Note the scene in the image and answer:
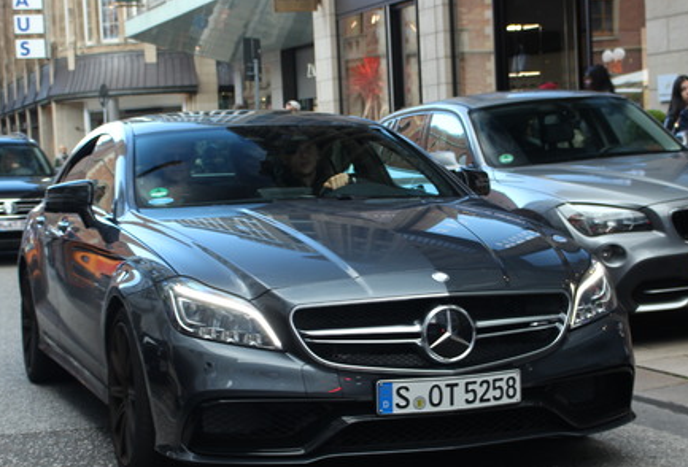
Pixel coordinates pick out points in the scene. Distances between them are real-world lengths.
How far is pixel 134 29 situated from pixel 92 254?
35.0m

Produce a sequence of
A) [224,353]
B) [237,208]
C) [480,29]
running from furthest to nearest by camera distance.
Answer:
[480,29], [237,208], [224,353]

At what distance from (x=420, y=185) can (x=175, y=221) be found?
1293mm

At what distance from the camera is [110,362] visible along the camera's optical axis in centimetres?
540

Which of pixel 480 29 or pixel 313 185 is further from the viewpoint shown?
pixel 480 29

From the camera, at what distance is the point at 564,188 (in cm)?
821

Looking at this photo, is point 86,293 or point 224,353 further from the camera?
point 86,293

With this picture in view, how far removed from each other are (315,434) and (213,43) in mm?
30748

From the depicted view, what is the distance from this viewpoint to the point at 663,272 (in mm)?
7765

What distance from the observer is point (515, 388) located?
4.68 metres

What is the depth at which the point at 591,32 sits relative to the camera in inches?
699

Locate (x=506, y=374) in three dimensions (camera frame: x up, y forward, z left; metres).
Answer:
(-0.50, 4.67, -0.57)

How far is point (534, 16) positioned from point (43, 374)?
14.2 meters

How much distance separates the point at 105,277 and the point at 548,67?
15.9 m

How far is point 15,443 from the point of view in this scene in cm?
606

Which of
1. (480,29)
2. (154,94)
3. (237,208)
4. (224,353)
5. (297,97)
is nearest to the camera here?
(224,353)

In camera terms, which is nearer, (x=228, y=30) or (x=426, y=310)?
(x=426, y=310)

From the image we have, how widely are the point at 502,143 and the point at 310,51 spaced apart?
2273 centimetres

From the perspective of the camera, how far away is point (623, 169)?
8.51 metres

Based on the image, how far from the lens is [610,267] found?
25.5 ft

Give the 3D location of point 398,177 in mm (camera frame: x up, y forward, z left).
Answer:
(266, 6260, -255)

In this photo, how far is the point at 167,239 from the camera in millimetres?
5243

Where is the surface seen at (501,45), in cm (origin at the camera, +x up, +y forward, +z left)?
(299, 2111, -250)
